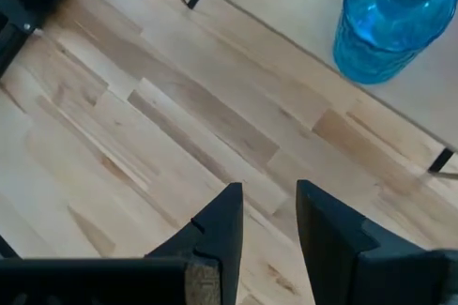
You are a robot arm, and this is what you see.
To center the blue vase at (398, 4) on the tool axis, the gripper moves 7.3 cm right and 6.8 cm up.
